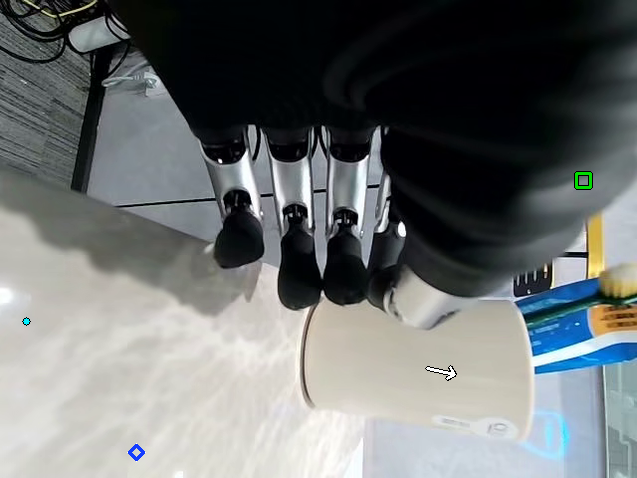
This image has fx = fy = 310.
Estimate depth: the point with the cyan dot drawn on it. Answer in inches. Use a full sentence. The point with the cyan dot drawn on it has a depth from the camera of 2.8 inches.
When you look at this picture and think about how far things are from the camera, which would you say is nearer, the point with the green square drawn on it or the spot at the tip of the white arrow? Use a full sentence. Looking at the point with the green square drawn on it and the spot at the tip of the white arrow, the camera sits closer to the point with the green square drawn on it.
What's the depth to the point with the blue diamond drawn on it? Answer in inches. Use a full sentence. The point with the blue diamond drawn on it appears at a camera distance of 3.8 inches.
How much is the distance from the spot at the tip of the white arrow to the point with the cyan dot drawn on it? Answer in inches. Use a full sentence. The straight-line distance between the spot at the tip of the white arrow and the point with the cyan dot drawn on it is 7.6 inches.
